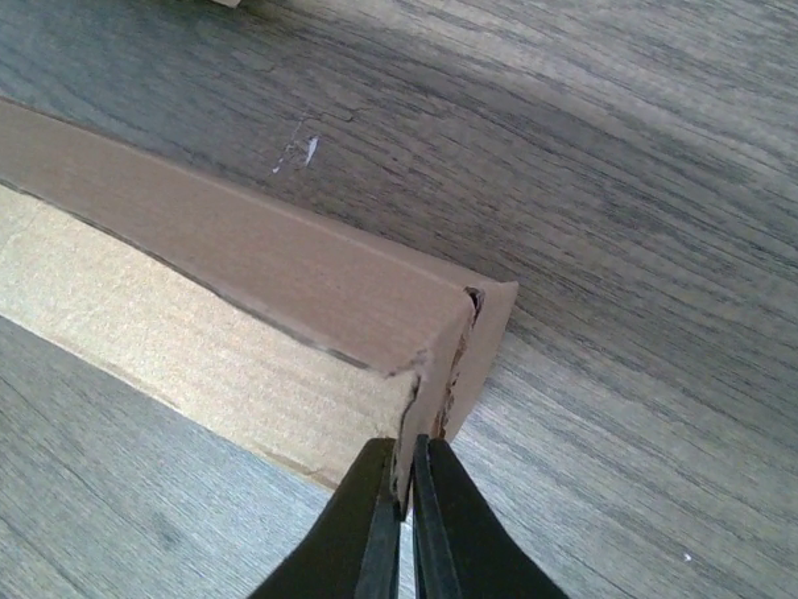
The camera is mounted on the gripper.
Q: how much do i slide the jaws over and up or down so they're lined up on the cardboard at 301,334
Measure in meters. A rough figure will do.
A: left 0.02; up 0.02
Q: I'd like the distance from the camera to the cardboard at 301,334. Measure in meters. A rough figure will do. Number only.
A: 0.10
